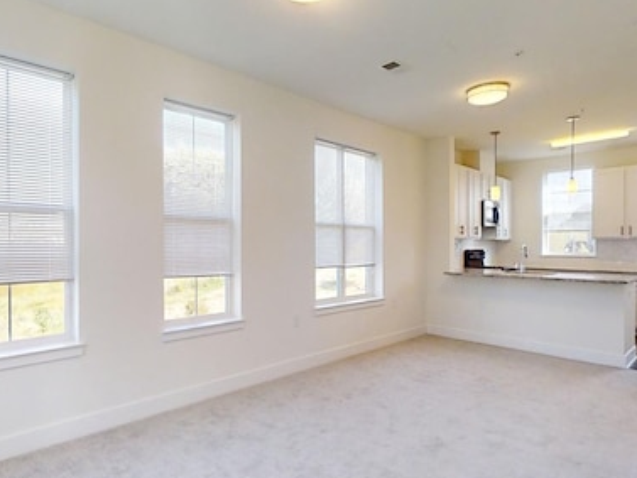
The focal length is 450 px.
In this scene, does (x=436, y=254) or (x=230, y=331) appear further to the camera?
(x=436, y=254)

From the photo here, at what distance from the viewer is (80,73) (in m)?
2.85

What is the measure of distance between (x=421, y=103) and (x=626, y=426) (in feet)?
11.1

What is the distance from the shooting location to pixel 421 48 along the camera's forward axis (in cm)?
375

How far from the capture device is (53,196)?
273 centimetres

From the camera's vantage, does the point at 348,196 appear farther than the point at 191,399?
Yes

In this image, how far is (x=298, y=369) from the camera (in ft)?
15.1

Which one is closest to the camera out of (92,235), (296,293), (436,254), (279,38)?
(92,235)

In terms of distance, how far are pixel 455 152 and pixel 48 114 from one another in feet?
20.2

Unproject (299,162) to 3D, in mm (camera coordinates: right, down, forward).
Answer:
(-226, -779, 4685)

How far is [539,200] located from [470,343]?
362 centimetres

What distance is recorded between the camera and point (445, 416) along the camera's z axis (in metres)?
3.62

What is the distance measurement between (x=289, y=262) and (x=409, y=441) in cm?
202

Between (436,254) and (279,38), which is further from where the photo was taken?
(436,254)

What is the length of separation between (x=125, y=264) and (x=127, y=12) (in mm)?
1731

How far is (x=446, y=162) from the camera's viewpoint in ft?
22.0

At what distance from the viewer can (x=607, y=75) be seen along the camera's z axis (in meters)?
4.56

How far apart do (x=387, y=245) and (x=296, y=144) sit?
2.08 m

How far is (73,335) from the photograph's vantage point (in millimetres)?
2815

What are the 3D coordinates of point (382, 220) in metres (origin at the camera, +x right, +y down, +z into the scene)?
(0.76, -0.23, 5.98)

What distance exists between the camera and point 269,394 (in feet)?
12.7

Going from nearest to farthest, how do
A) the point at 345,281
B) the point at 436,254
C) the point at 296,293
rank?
the point at 296,293
the point at 345,281
the point at 436,254

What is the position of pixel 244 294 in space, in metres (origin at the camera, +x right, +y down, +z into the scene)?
(-0.70, 0.51, 4.05)
